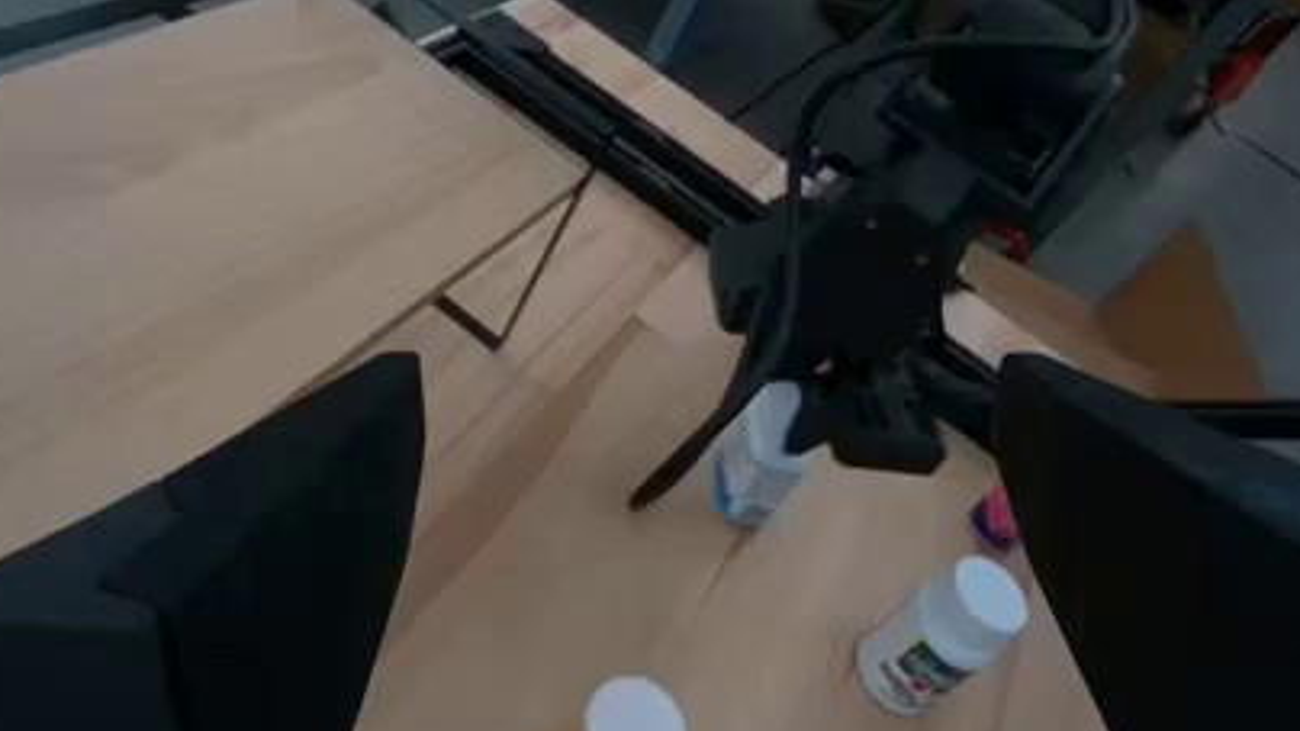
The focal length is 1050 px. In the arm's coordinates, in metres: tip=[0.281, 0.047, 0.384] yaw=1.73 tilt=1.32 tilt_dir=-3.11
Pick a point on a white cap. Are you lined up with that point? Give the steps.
White cap: at (632, 713)
Spot straight below the gripper: below the picture
Gap right in the picture ≈ 0.141 m
Gap up in the picture ≈ 0.155 m
Picture right, in the arm's axes = (cos(yaw), sin(yaw)) = (cos(1.73), sin(1.73)) = (-0.159, 0.987)
Picture up, in the arm's axes = (-sin(yaw), cos(yaw)) = (-0.987, -0.159)
Move = gap right × picture right + gap up × picture up = 0.141 × (-0.159, 0.987) + 0.155 × (-0.987, -0.159) = (-0.175, 0.115) m
Goal = tip + move = (0.281, 0.047) + (-0.175, 0.115) = (0.106, 0.162) m
Length of the move = √((-0.175)² + 0.115²) = 0.209 m
Lined up (within 0.02 m)? 0.209 ≥ 0.02, so no
